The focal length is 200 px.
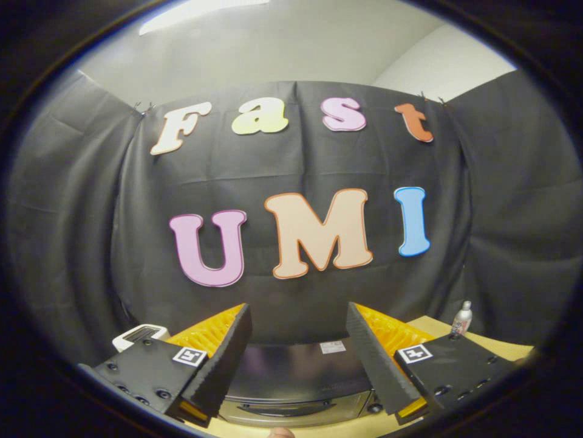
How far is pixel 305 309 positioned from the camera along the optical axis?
2.001 ft

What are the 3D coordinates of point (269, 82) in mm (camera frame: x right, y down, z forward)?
(-125, -817, 797)

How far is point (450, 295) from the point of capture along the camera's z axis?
2.217 feet

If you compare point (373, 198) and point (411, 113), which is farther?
point (411, 113)

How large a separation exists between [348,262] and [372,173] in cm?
38.8

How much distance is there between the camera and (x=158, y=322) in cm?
57.8

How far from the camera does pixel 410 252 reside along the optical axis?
0.65 metres

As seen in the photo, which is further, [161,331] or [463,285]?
[463,285]

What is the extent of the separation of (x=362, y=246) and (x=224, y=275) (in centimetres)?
47.7

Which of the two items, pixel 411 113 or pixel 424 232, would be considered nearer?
pixel 424 232

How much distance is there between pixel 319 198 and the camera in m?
0.66

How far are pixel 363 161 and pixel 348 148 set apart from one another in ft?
0.28

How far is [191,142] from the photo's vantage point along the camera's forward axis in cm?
71.0

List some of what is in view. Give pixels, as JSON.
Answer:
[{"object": "oven", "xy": [298, 380]}, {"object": "knob", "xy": [376, 409]}, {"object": "light wooden table", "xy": [492, 344]}, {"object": "door handle", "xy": [286, 409]}, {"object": "white appliance", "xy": [139, 334]}, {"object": "small bottle", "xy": [462, 319]}]

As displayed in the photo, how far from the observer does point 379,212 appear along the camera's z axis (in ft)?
2.19

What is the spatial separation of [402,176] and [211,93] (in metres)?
1.04

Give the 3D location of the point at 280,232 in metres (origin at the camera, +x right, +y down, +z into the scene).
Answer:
(-0.036, 0.049, 0.628)

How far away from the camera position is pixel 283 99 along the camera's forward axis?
763 millimetres
